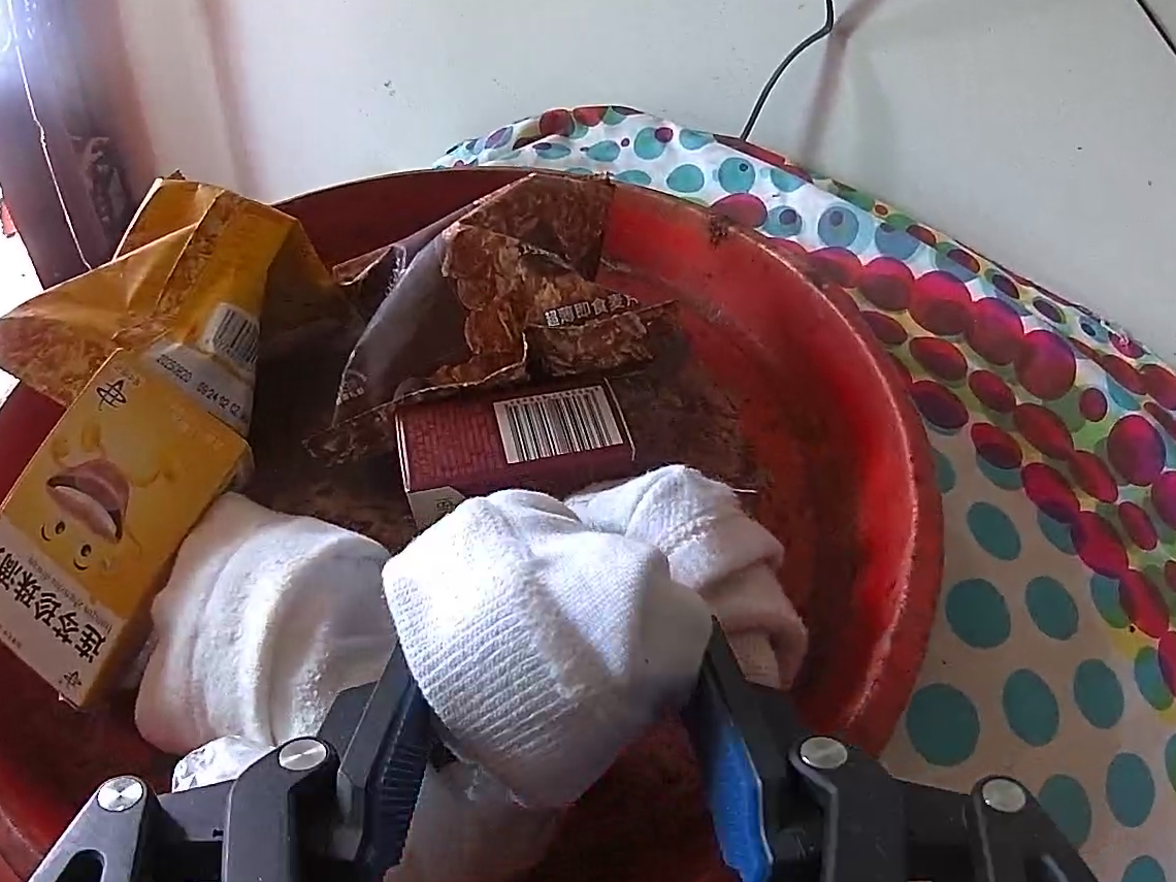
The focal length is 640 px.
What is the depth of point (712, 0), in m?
0.341
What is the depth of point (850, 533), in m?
0.171
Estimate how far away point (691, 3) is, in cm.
35.1
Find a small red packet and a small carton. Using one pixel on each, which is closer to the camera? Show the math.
Small red packet: at (542, 437), depth ≈ 16.9 cm
Small carton: at (77, 550), depth ≈ 12.6 cm
Depths: 12.6 < 16.9
Closer to the camera: small carton
